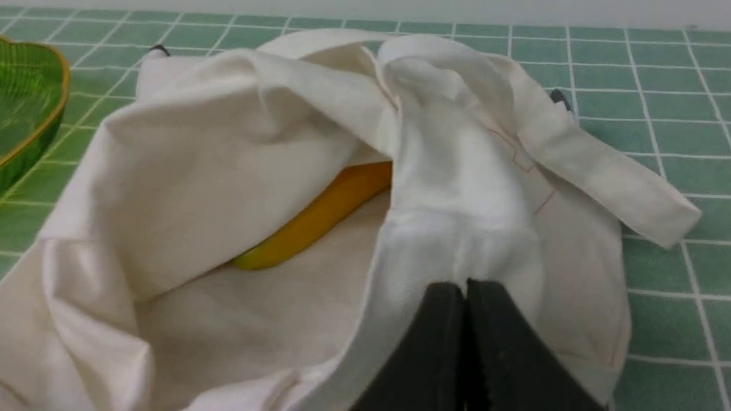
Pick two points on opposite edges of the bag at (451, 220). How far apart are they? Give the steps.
Physical span ≈ 30.6 cm
Edge pixels: (46, 220), (696, 220)
Span in the image = 696 − 46 = 650 px
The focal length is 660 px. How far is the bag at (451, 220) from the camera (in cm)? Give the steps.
Depth = focal length × physical span ÷ span in the image = 660 × 30.6 ÷ 650 = 31.1 cm
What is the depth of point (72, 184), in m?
0.278
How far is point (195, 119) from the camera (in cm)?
28.9
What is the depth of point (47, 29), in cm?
59.2
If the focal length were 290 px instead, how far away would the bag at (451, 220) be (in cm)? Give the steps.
Depth = focal length × physical span ÷ span in the image = 290 × 30.6 ÷ 650 = 13.7 cm
